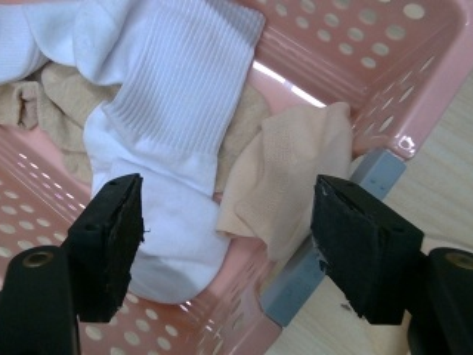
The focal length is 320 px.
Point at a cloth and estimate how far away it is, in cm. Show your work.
Position in the image: (297, 150)
Opposite edges: (245, 236), (335, 104)
Size in pixels = √((335 − 245)² + (236 − 104)²) = 160 px
Physical size ≈ 8.9 cm
Depth = focal length × physical size / size in pixels = 320 × 8.9 / 160 = 17.8 cm
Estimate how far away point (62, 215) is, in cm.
22.3
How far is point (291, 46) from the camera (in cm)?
20.7
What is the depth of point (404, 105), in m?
0.128
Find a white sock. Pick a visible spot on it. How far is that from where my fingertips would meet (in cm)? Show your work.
Where the fingertips would meet: pixel (224, 196), depth ≈ 11.2 cm
White sock: pixel (181, 255), depth ≈ 20.2 cm
Forward = object depth − fingertip depth = 20.2 − 11.2 = 9.0 cm
Right of the fingertips ≈ -2.0 cm
Down from the fingertips ≈ 4.3 cm
Total distance = √(forward² + right² + down²) = √(9.0² + (-2.0)² + 4.3²) = 10.2 cm
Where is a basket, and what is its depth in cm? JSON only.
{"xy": [380, 55], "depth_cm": 17.0}
